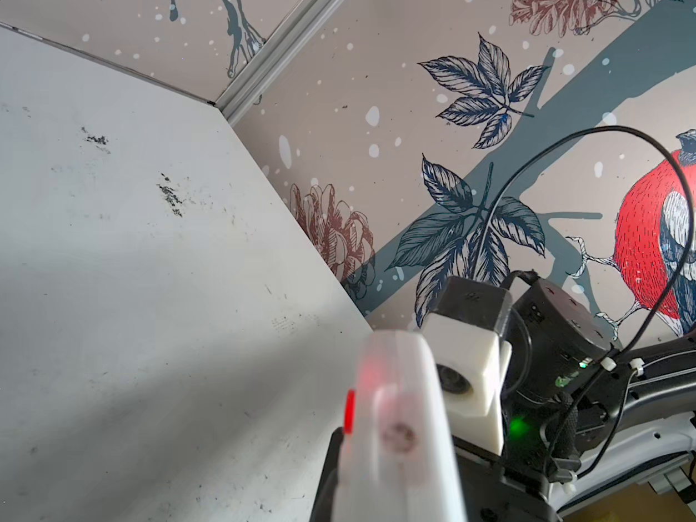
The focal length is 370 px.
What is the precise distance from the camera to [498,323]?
0.140 meters

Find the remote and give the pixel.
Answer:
(402,495)

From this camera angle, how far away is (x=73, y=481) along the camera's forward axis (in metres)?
0.251

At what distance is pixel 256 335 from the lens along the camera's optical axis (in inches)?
18.42

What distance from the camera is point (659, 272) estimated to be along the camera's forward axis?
0.595 meters

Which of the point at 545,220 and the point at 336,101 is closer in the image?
the point at 545,220

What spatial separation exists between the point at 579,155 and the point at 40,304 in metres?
0.728

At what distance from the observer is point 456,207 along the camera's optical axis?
70.3cm

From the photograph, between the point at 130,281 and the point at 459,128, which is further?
the point at 459,128

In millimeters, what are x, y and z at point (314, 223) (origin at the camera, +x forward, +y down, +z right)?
(820, -74, -67)

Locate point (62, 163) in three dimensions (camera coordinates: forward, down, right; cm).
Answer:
(40.4, -8.9, -27.9)

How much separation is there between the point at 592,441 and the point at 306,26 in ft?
2.591

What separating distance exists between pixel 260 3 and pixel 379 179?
13.94 inches

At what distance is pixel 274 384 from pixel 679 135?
705mm

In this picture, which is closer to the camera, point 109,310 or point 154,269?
point 109,310

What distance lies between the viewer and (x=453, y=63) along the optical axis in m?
0.672

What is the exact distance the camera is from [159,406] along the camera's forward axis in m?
0.324

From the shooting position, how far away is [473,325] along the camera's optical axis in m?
0.141
